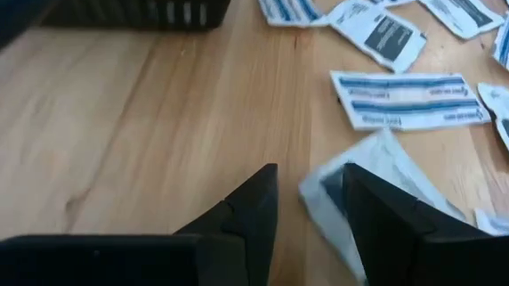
(1) how far do the fingers have to go forward to get to the square packet at (387, 159)
Solution: 0.018 meters
(2) In which direction and by how much should the end effector translate sideways to align with the square packet at (387, 159)?
Solution: right by 0.035 meters
